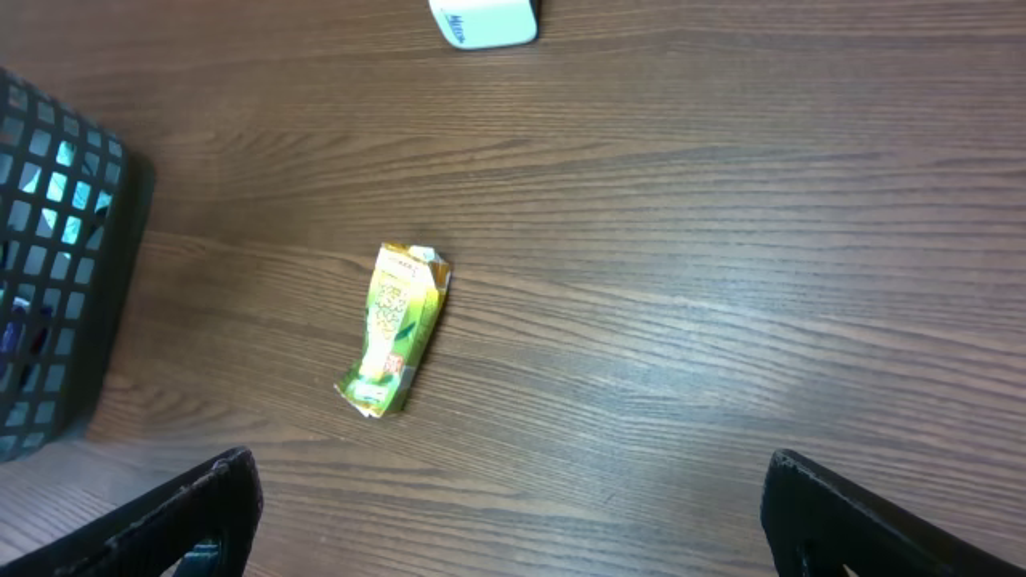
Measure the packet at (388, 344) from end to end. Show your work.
Actual size ≈ 14.0 cm
Opposite edges: (365, 416), (421, 247)
Apparent size = √((421 − 365)² + (416 − 247)²) = 178 px
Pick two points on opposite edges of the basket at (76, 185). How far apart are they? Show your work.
Actual size ≈ 33.1 cm
Opposite edges: (76, 112), (76, 430)
Apparent size = 430 − 112 = 318 px
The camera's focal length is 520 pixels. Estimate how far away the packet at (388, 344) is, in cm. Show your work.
Distance from the camera = focal length × actual size / apparent size = 520 × 14.0 / 178 = 40.9 cm
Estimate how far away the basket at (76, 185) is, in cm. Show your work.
Distance from the camera = focal length × actual size / apparent size = 520 × 33.1 / 318 = 54.1 cm
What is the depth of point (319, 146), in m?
0.529
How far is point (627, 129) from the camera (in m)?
0.422
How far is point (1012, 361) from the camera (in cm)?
30.9
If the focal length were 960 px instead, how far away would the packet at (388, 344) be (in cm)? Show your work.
Distance from the camera = focal length × actual size / apparent size = 960 × 14.0 / 178 = 75.5 cm
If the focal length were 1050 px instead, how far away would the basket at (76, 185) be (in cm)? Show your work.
Distance from the camera = focal length × actual size / apparent size = 1050 × 33.1 / 318 = 109.3 cm
